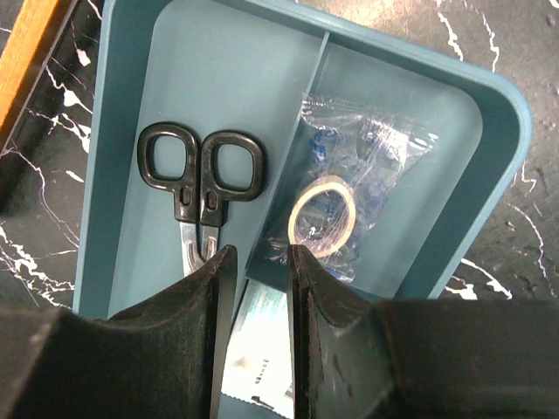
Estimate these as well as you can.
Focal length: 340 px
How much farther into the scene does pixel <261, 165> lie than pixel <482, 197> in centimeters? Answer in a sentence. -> In this image, pixel <261, 165> is behind pixel <482, 197> by roughly 2.8 cm.
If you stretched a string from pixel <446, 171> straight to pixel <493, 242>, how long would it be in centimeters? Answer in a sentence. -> A straight line from pixel <446, 171> to pixel <493, 242> would be 4.2 cm long.
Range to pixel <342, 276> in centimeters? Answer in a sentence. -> The range from the camera to pixel <342, 276> is 16.6 cm.
